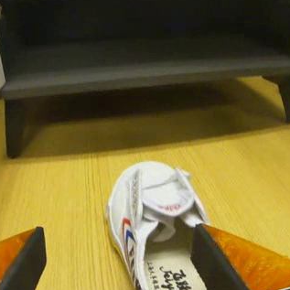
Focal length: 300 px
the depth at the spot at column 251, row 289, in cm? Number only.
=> 9.4
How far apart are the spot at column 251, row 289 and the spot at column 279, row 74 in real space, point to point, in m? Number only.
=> 0.393
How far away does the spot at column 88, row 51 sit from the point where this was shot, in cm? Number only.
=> 44.8
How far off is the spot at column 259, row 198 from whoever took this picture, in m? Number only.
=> 0.310
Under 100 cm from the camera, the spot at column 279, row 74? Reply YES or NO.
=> YES
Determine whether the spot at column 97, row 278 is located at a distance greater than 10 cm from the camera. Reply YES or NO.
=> YES
